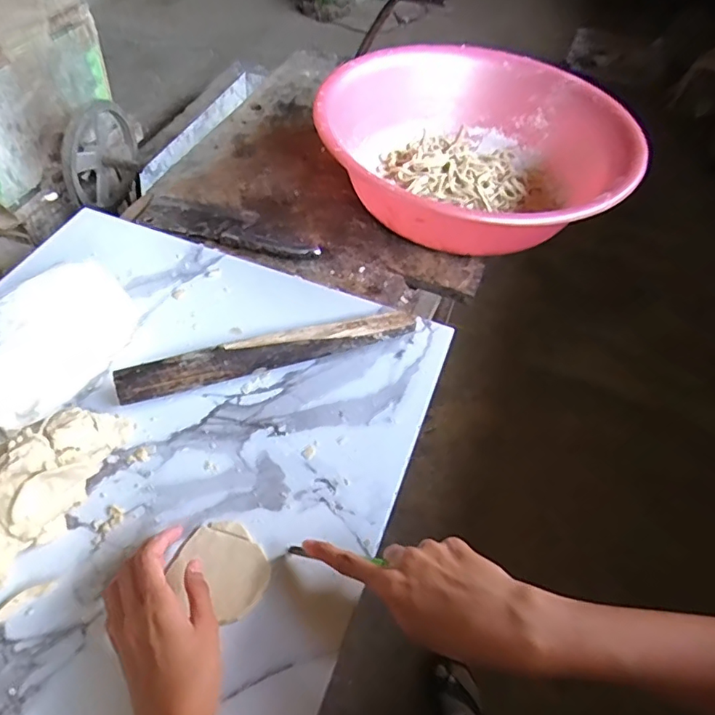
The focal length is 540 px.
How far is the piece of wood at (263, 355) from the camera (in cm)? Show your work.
Edges: (116, 390), (413, 315)
Physical size ≈ 31.2 cm
Apparent size = √((413 − 116)² + (390 − 315)²) = 306 px
Depth = focal length × physical size / apparent size = 540 × 31.2 / 306 = 55.1 cm
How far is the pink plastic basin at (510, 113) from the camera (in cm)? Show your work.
Edges: (324, 145), (648, 145)
Physical size ≈ 43.7 cm
Apparent size = 648 − 324 = 324 px
Depth = focal length × physical size / apparent size = 540 × 43.7 / 324 = 72.8 cm
